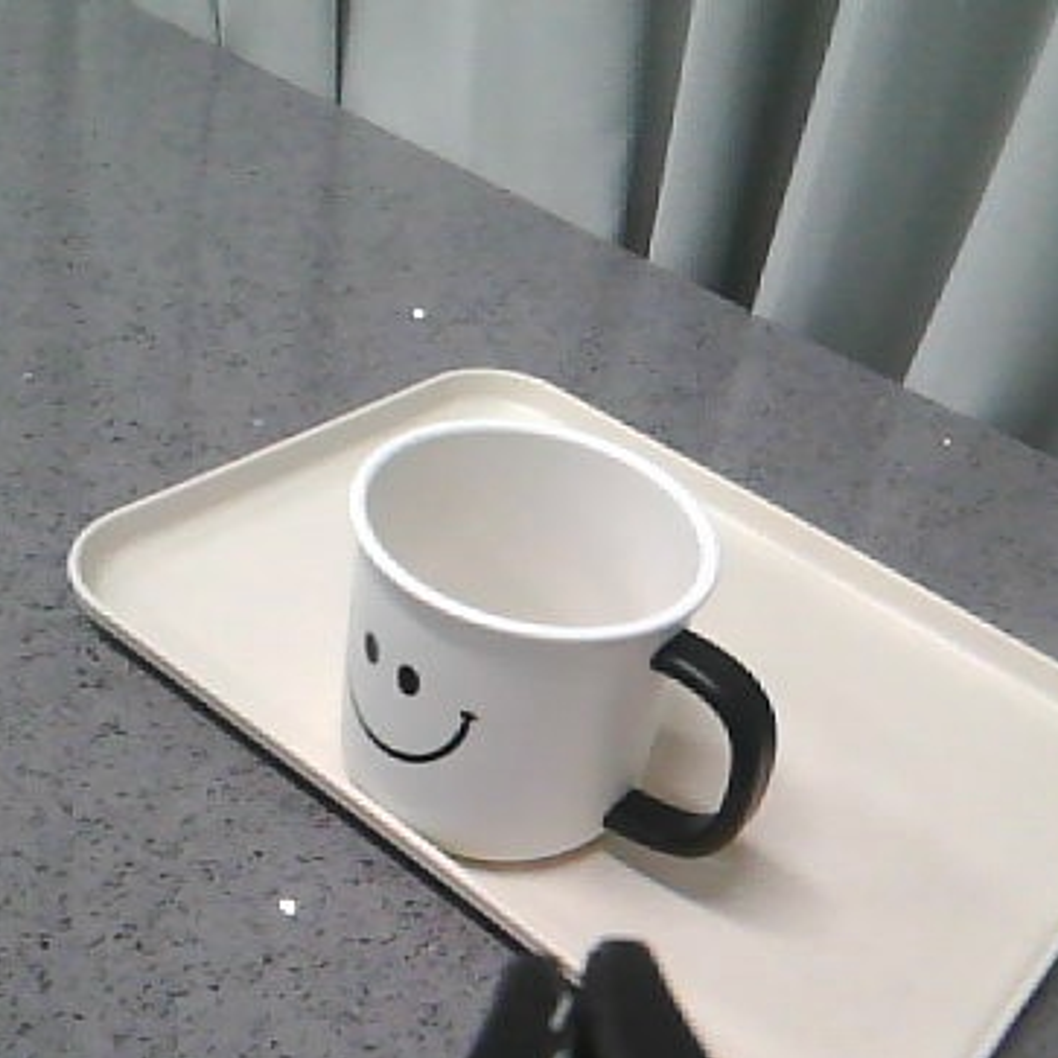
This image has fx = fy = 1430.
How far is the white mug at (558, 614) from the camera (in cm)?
38.5
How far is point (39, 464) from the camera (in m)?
0.49
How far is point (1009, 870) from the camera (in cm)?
41.7
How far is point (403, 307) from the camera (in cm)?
62.4
